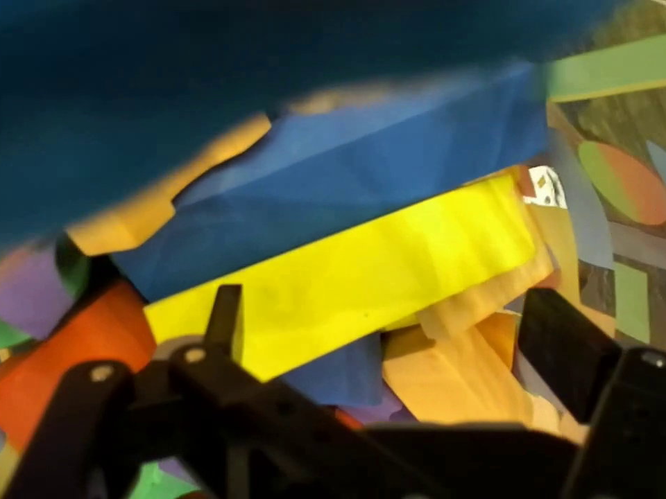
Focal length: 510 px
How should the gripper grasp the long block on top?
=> Across its narrow width
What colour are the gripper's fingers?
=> The gripper's fingers are black.
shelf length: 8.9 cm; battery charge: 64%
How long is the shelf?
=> 8.9 cm
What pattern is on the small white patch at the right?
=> Dark irregular speckles
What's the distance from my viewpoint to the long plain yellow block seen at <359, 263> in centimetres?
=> 18.4
